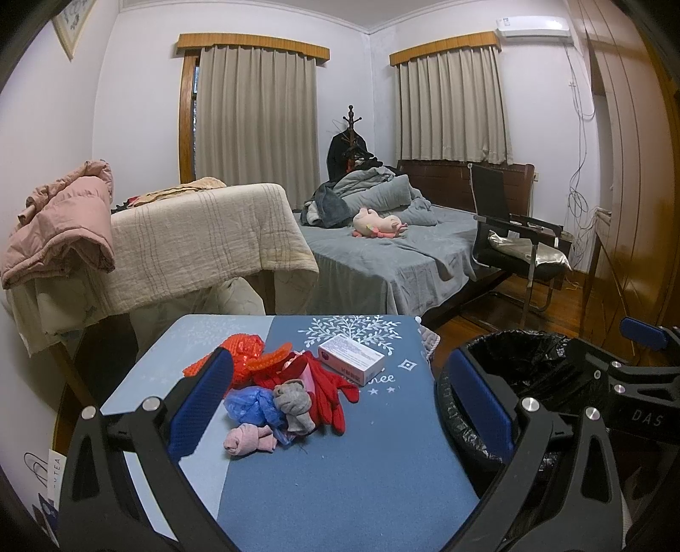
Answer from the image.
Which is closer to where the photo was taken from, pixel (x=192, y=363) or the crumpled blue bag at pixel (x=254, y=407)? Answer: The crumpled blue bag at pixel (x=254, y=407)
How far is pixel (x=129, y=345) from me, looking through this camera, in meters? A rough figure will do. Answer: 1.26 meters
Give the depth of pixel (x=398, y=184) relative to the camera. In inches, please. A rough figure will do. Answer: 69 inches
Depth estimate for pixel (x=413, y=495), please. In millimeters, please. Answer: 209 millimeters
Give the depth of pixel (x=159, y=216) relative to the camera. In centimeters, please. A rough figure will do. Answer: 57 centimeters
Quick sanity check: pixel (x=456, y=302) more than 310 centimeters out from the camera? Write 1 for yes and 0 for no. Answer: 0
